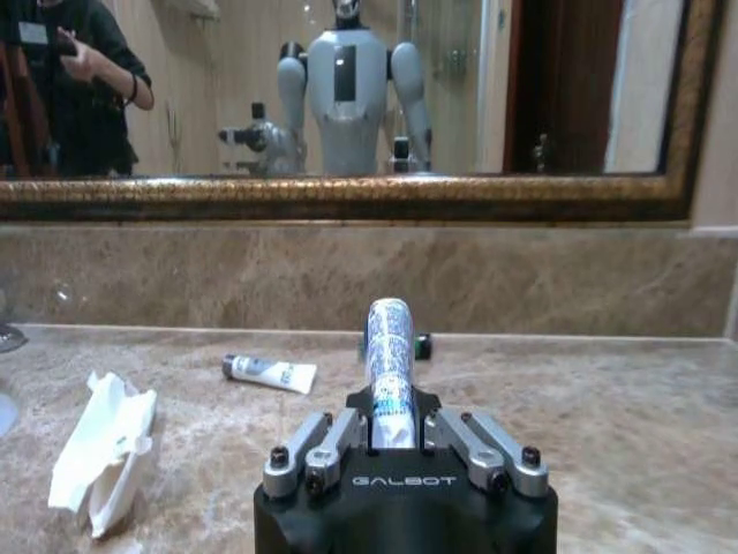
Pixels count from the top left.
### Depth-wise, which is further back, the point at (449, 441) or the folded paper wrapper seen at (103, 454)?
the folded paper wrapper seen at (103, 454)

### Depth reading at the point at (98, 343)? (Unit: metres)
0.555 m

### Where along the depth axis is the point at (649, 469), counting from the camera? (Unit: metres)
0.338 m

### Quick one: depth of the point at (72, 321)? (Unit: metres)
0.607 m

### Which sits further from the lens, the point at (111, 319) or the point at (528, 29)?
the point at (528, 29)

